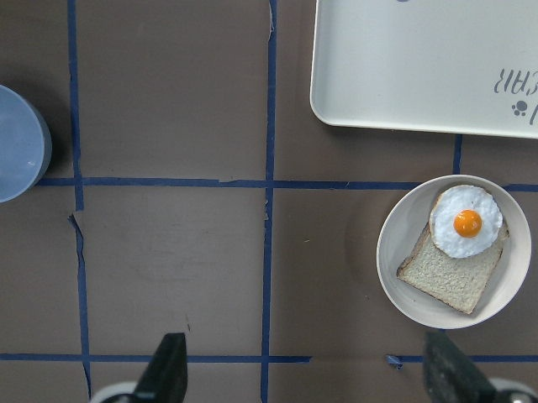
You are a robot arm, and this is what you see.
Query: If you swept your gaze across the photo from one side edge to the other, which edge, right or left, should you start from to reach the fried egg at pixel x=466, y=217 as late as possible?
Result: left
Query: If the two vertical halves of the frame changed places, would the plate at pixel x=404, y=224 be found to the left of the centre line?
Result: yes
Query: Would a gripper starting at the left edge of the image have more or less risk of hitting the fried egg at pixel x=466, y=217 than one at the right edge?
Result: less
